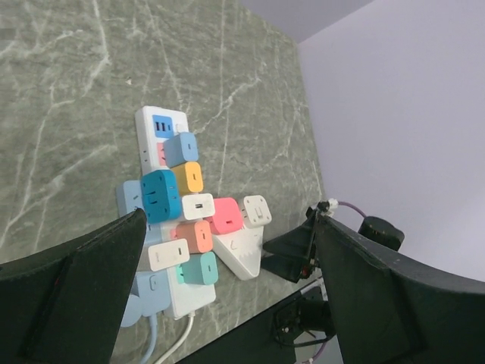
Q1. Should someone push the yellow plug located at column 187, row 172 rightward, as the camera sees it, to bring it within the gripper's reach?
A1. yes

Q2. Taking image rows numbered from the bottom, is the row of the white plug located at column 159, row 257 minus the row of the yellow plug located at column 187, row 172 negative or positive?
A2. negative

